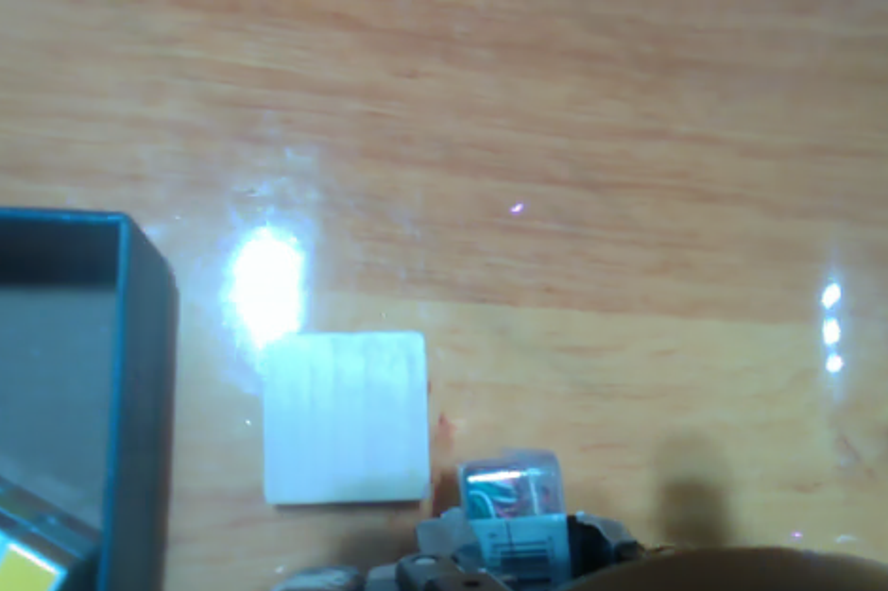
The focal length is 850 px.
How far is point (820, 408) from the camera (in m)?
0.312
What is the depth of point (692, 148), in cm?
31.7
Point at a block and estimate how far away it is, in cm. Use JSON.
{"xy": [346, 378], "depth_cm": 24.9}
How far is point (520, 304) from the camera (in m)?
0.306
